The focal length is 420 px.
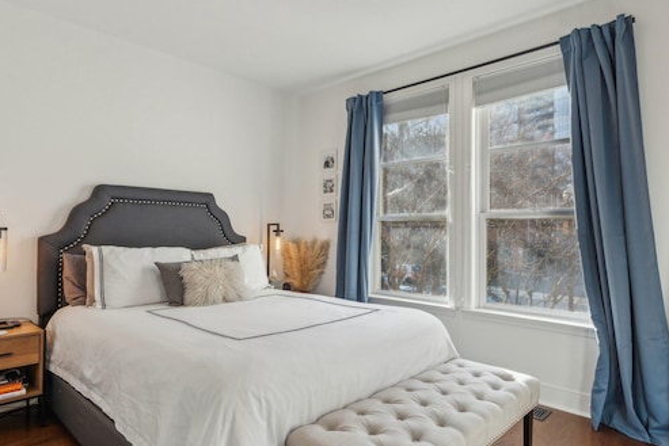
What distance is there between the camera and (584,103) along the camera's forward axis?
8.73ft

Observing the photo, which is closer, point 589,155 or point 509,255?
point 589,155

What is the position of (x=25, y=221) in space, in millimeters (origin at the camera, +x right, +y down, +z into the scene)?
(-2072, -5, 2768)

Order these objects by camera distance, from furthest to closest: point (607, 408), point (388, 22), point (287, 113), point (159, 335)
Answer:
point (287, 113), point (388, 22), point (607, 408), point (159, 335)

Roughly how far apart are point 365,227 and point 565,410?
1990 millimetres

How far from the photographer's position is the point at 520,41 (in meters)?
3.09

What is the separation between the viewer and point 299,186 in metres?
4.50

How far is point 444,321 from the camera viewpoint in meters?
3.38

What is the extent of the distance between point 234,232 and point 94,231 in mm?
1212

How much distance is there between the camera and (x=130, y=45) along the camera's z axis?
3.36 m

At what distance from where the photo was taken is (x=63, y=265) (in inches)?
109

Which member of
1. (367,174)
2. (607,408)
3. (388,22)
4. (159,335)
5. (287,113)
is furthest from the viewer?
(287,113)

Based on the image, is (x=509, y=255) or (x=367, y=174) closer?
(x=509, y=255)

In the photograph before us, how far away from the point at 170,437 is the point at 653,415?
2.52m

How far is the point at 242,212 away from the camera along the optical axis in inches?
162

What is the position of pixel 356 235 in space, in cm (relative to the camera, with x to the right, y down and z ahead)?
(19, 12, 377)

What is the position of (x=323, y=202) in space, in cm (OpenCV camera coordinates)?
(-11, -20, 427)

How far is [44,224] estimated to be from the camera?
2.85m

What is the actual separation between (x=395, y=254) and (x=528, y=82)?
5.54 feet

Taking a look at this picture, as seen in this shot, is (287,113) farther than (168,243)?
Yes

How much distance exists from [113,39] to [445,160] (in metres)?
2.75

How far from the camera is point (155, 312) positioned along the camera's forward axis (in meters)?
2.45

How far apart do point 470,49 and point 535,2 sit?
1.89 ft
